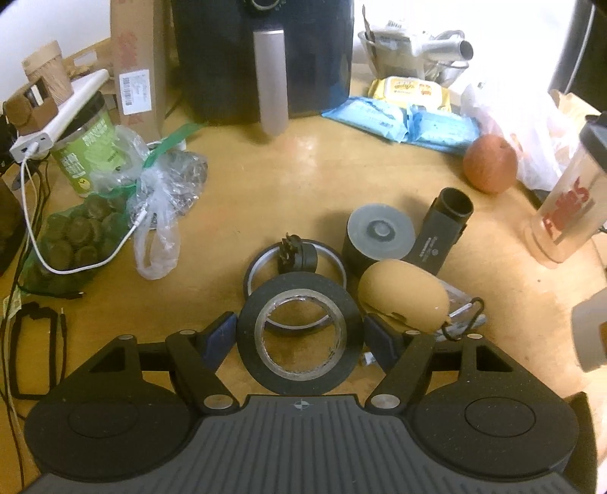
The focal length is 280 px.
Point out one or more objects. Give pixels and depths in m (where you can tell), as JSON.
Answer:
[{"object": "table", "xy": [310, 174], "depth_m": 0.318}, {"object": "dark can", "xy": [373, 238], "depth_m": 0.220}, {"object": "green-labelled jar", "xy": [85, 152], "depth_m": 0.253}, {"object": "net bag", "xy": [72, 243]}, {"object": "white power bank", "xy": [68, 116]}, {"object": "small black knob", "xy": [297, 257], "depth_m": 0.220}]

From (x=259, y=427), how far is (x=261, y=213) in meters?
0.246

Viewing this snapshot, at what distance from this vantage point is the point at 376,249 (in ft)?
0.705

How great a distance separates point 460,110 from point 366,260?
376 mm

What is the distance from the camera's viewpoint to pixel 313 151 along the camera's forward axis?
1.123 ft

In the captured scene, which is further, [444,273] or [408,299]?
[444,273]

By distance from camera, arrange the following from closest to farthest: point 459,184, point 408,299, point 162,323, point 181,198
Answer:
point 408,299, point 162,323, point 181,198, point 459,184

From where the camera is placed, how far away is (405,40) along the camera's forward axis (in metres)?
0.324

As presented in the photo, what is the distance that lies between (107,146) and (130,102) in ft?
0.210

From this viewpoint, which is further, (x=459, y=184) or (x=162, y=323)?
(x=459, y=184)

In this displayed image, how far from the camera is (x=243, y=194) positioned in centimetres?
29.9

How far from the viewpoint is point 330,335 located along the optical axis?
21.7 centimetres

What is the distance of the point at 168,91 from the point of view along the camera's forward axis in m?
0.387

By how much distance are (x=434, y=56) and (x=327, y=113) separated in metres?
0.204

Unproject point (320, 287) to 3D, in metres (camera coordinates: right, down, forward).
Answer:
(0.011, 0.019, 0.153)

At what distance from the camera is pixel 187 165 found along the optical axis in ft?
1.007

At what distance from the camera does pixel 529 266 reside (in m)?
0.251

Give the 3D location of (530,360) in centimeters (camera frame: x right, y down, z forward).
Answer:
(22.6, 10.5, 19.3)
